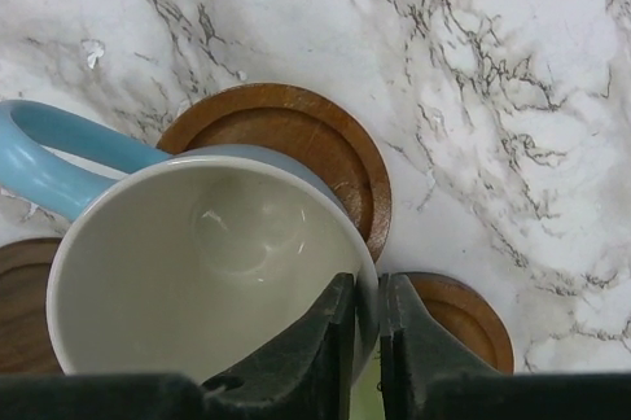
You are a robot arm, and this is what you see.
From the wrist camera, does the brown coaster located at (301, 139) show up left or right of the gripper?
Left.
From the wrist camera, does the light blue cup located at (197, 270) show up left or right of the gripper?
Left.
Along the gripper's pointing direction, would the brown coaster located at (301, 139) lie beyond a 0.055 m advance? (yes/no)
Yes.
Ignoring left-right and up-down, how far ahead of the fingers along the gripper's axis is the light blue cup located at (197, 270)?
24 mm ahead.
